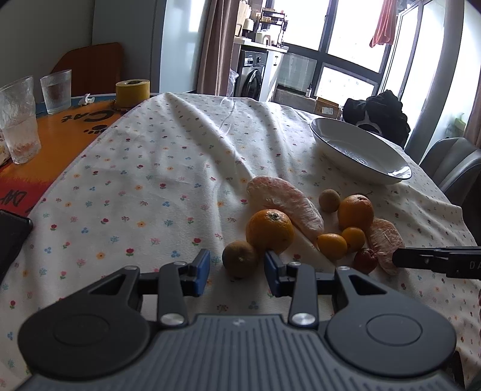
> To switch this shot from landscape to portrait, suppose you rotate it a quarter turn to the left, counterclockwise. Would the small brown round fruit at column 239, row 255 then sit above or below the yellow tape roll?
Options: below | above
above
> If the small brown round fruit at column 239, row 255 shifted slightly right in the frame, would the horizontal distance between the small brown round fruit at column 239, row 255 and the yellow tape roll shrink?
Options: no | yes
no
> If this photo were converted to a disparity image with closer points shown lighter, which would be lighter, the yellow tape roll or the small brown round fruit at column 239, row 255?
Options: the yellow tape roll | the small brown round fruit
the small brown round fruit
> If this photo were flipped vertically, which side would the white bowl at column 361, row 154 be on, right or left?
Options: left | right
right
